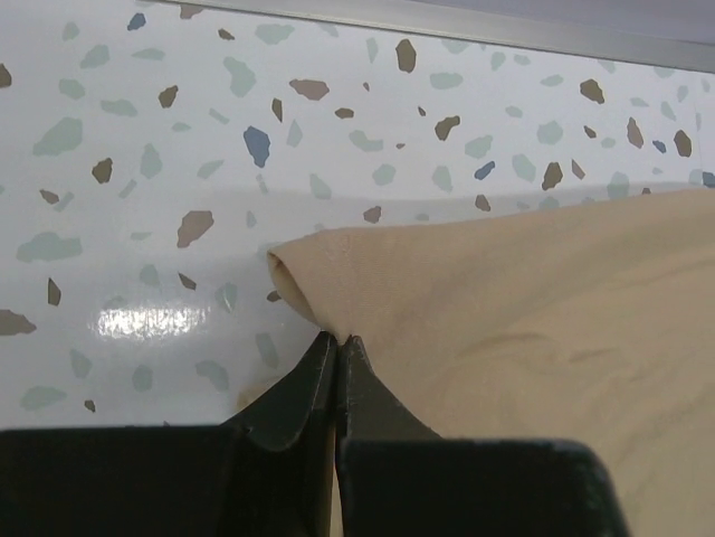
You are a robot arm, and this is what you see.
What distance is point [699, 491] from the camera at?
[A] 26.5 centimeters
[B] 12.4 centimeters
A

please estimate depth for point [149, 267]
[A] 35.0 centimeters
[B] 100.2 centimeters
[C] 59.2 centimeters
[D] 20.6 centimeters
D

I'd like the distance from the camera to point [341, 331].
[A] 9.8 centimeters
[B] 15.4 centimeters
B

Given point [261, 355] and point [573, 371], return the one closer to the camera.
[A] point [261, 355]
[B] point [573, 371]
A

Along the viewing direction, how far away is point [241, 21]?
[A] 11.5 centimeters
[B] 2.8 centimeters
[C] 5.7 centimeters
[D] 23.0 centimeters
D

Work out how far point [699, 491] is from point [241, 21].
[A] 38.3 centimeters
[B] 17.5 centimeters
A

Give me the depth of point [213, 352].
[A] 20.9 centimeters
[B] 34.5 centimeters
A

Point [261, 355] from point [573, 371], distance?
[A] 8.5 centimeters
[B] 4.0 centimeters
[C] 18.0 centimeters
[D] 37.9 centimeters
C

